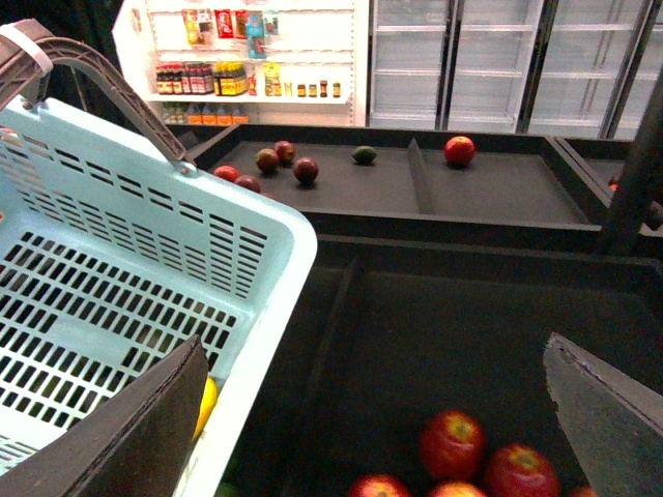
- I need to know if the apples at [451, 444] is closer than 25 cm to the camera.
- no
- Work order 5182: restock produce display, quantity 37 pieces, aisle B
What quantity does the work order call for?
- 37 pieces
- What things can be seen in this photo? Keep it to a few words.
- Basket, fruits, dark bins, bottles, shelves
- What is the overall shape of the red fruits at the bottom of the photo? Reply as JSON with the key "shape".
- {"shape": "round"}
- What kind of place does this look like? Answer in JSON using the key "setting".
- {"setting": "grocery store"}
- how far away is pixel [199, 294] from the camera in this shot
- 47.0 cm
